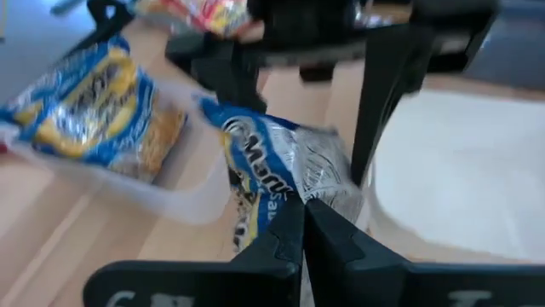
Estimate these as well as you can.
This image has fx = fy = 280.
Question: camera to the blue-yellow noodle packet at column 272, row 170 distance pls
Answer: Somewhere near 10.9 cm.

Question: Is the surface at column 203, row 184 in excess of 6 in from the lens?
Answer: yes

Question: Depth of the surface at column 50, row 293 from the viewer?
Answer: It's about 24.0 cm away.

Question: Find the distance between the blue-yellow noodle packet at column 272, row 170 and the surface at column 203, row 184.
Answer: That's roughly 21.1 cm.

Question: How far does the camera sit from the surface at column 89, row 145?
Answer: About 22.8 cm from the camera.

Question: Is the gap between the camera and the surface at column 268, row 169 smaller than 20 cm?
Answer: yes

